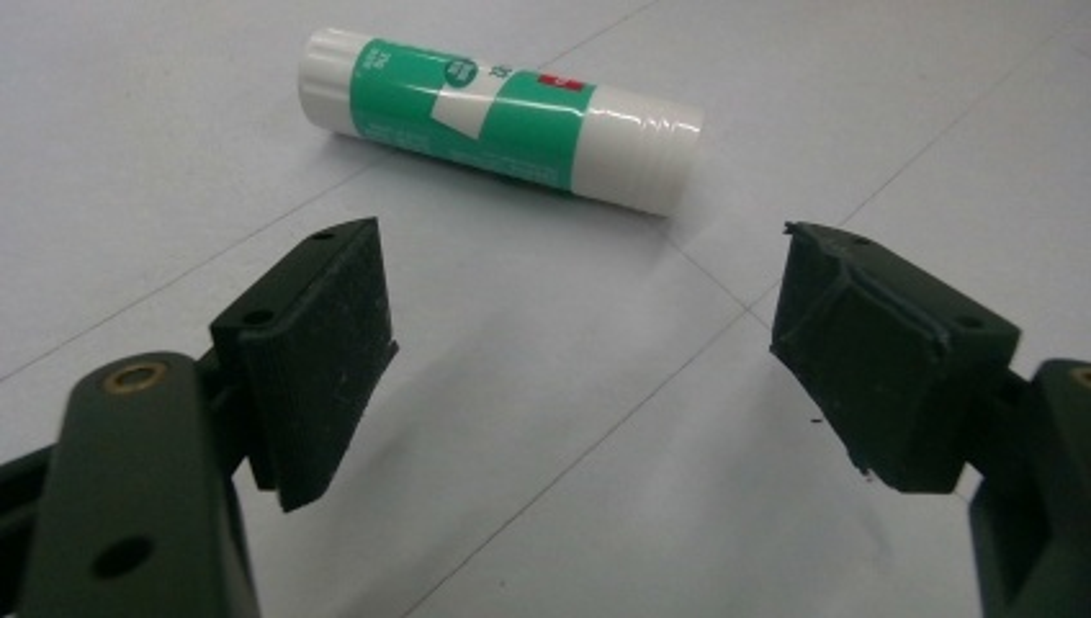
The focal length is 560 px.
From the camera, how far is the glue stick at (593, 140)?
Around 12.5 cm
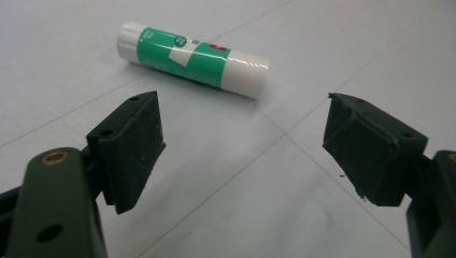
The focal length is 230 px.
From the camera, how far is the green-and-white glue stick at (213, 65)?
Around 14.1 cm
